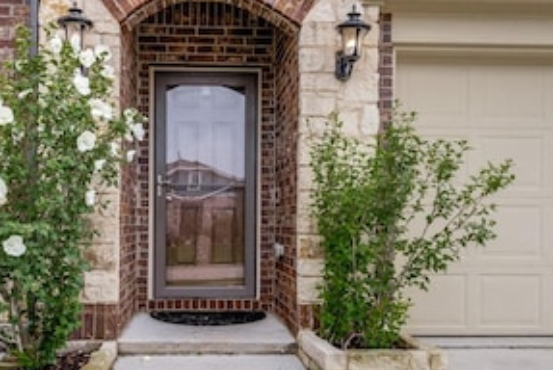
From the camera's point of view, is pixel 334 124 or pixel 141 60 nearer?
pixel 334 124

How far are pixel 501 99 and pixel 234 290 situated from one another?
2.78 metres

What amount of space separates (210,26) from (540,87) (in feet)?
9.21

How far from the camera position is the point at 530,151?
4.92 m

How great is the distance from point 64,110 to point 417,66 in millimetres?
2962

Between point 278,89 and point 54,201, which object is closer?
point 54,201

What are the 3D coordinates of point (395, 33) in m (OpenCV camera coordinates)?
(0.90, -1.17, 4.50)

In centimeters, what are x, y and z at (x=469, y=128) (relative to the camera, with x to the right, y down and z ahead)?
(155, -46, 483)

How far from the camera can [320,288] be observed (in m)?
3.95

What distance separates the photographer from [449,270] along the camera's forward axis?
4763mm

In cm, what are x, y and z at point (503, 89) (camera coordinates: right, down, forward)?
(184, -78, 487)

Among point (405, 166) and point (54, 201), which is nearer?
point (54, 201)

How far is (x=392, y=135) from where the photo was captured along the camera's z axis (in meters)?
3.66

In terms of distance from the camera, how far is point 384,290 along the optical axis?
12.2 feet

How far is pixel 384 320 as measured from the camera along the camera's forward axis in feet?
12.1

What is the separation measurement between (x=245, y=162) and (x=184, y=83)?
906 mm

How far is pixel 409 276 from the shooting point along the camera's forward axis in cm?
383

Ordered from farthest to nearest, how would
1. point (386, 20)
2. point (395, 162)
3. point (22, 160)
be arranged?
point (386, 20) > point (395, 162) > point (22, 160)

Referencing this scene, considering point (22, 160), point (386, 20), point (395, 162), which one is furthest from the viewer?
point (386, 20)

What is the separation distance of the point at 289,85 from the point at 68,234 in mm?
2166

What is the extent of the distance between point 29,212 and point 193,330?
1.83 meters

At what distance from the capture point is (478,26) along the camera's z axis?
4.61 metres

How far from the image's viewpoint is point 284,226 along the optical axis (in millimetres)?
4620
